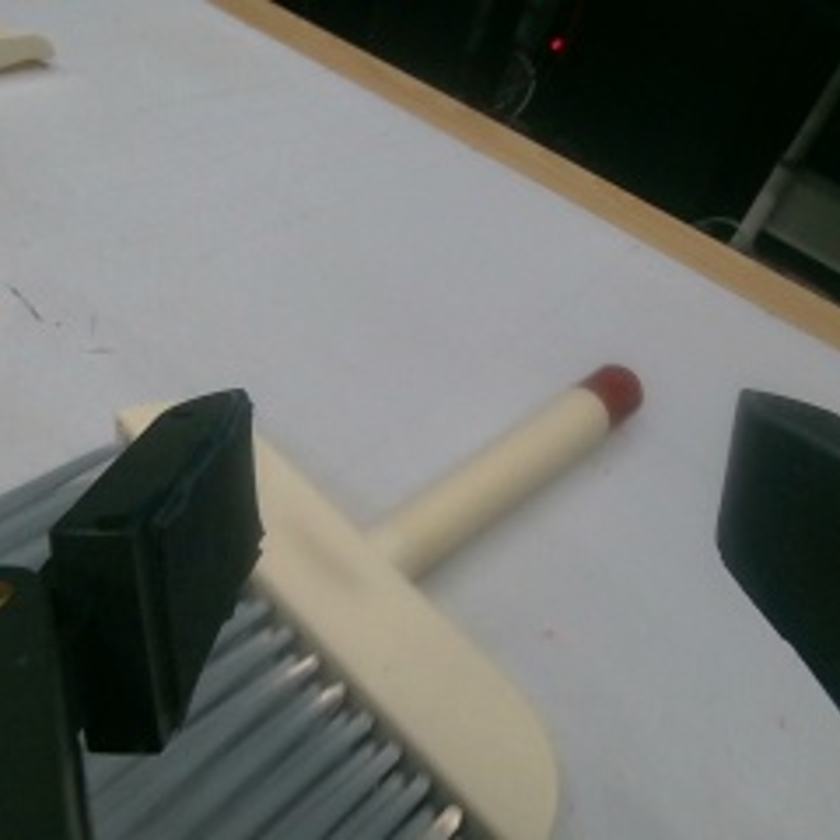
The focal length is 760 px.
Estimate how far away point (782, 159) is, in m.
1.505
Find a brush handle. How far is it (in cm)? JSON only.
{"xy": [460, 505], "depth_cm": 24.4}
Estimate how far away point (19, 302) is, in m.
0.273
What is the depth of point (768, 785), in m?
0.211
